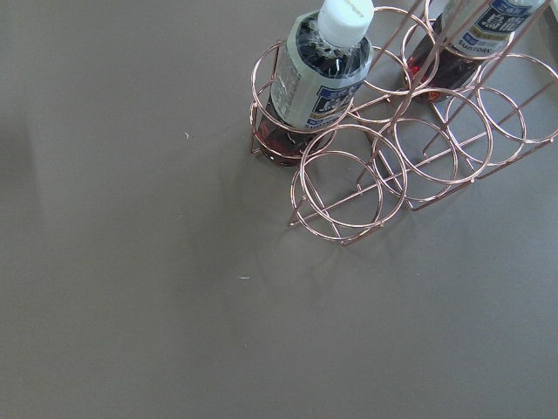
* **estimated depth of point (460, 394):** 40.0 cm
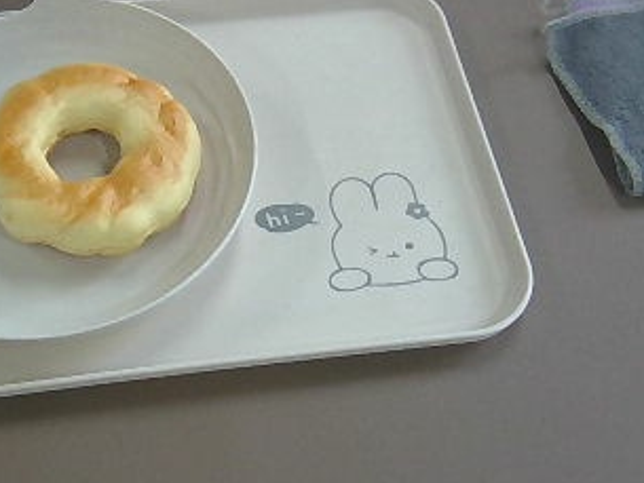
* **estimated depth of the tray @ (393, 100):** 51.0 cm
